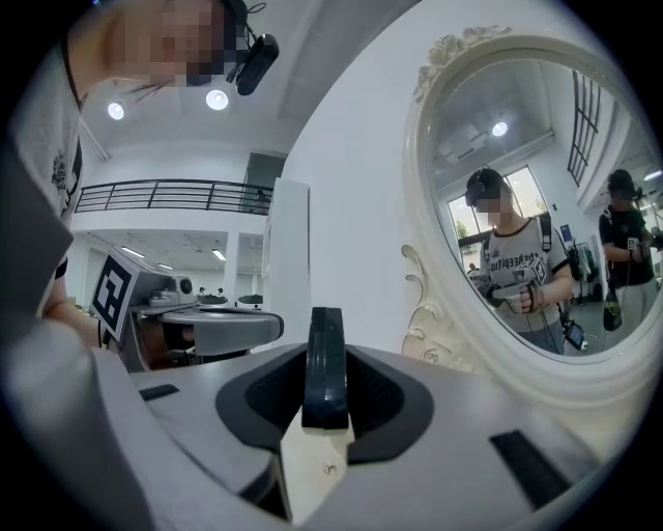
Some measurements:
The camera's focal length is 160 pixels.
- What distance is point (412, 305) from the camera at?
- 298 millimeters
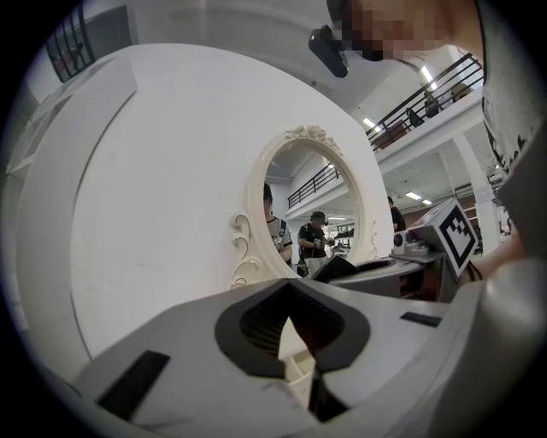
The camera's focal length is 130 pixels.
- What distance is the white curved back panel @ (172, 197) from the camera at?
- 304 millimeters
